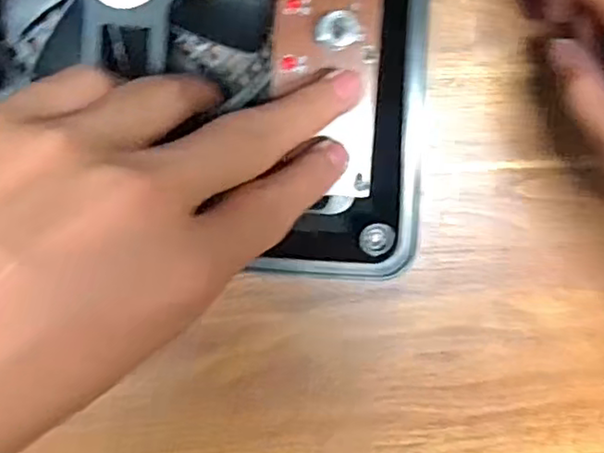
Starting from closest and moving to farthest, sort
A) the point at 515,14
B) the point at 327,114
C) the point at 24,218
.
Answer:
the point at 24,218
the point at 327,114
the point at 515,14

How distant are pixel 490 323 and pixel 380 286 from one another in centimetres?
5.7

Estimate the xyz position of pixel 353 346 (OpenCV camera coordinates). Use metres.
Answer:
(0.025, 0.054, 0.316)

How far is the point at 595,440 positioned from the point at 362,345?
127mm

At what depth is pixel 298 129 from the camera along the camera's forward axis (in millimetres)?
208

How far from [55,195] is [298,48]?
0.398ft

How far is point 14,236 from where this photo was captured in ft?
0.47

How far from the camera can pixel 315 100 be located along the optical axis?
0.21 meters

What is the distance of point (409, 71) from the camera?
9.43 inches

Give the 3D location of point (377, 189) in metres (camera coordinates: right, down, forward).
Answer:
(0.030, -0.015, 0.250)

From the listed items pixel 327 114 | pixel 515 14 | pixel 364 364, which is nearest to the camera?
pixel 327 114

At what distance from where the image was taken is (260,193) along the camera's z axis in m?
0.20

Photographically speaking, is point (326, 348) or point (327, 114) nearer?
point (327, 114)

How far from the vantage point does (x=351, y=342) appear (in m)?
0.32

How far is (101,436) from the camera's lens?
314 mm

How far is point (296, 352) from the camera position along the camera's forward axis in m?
0.31

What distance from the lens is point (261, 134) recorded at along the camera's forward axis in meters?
0.19

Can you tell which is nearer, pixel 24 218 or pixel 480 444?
pixel 24 218

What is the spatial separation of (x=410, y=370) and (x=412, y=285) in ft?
0.14

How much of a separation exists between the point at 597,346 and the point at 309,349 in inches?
5.56

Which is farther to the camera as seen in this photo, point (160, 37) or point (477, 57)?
point (477, 57)

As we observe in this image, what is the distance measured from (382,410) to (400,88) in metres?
0.16

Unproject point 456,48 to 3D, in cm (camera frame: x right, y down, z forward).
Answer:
(7.3, -8.4, 29.2)
